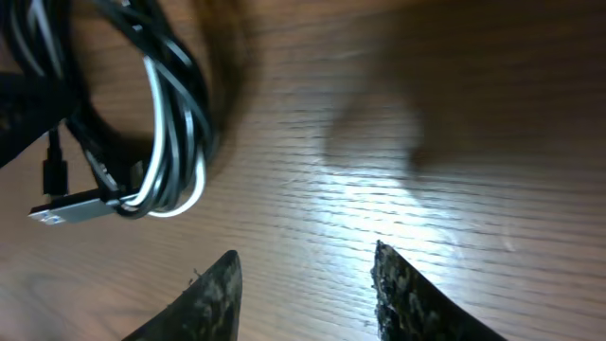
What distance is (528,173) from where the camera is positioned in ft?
0.32

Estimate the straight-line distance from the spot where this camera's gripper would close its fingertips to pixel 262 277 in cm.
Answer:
7.8

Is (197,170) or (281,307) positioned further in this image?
(281,307)

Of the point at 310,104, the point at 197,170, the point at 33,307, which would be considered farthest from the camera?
the point at 33,307

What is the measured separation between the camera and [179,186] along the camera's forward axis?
136 millimetres

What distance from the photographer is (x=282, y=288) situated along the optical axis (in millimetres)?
163

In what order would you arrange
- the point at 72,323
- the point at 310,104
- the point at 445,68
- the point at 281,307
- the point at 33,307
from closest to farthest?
1. the point at 445,68
2. the point at 310,104
3. the point at 281,307
4. the point at 72,323
5. the point at 33,307

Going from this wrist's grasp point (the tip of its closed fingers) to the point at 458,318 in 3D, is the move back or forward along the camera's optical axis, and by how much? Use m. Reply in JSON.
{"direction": "back", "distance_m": 0.036}

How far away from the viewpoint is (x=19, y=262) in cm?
30.3

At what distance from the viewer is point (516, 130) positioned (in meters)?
0.09

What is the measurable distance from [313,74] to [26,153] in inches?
8.98

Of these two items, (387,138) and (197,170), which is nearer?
(387,138)

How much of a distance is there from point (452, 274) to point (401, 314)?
0.06 meters

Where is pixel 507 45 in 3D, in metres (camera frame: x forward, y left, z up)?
(0.087, -0.059, 0.035)

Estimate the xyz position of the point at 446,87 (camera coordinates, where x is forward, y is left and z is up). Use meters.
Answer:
(0.098, -0.047, 0.026)

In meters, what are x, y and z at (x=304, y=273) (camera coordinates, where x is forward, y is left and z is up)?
(0.152, -0.002, -0.052)

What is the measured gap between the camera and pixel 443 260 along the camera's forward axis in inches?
4.72

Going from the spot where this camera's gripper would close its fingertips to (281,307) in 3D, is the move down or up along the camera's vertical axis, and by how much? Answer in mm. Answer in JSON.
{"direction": "down", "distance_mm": 41}

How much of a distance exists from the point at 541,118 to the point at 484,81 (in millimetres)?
20

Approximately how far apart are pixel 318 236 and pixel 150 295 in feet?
0.52

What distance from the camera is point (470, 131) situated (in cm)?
9.9

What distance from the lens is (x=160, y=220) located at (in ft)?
0.60

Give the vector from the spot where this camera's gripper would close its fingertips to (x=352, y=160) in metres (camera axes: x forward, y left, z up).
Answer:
(0.025, -0.021, 0.038)

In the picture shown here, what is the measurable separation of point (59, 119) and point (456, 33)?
183 mm

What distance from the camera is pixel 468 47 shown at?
9.1cm

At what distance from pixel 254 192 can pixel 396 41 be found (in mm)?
88

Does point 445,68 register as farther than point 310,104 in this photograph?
No
